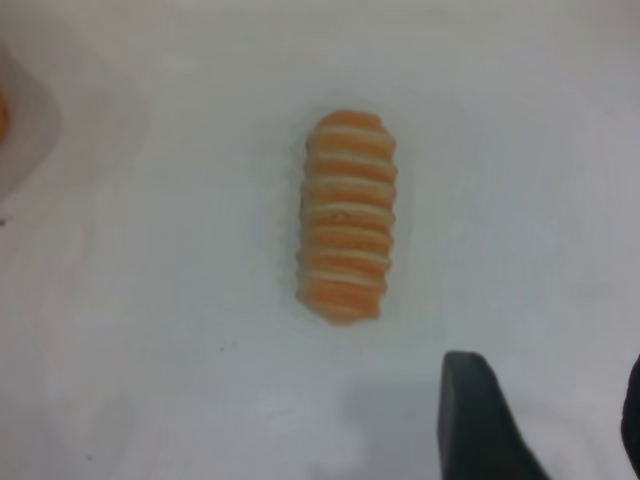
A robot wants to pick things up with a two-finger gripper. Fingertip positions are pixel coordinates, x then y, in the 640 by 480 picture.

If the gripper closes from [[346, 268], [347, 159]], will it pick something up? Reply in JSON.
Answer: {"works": false, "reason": "too_narrow"}

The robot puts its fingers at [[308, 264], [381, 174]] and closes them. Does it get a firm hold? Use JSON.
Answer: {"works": false, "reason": "too_narrow"}

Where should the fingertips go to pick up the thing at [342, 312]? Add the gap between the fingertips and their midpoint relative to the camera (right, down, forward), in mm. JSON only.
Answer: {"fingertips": [[284, 213], [407, 223]], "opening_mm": 86, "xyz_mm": [22, -18, 423]}

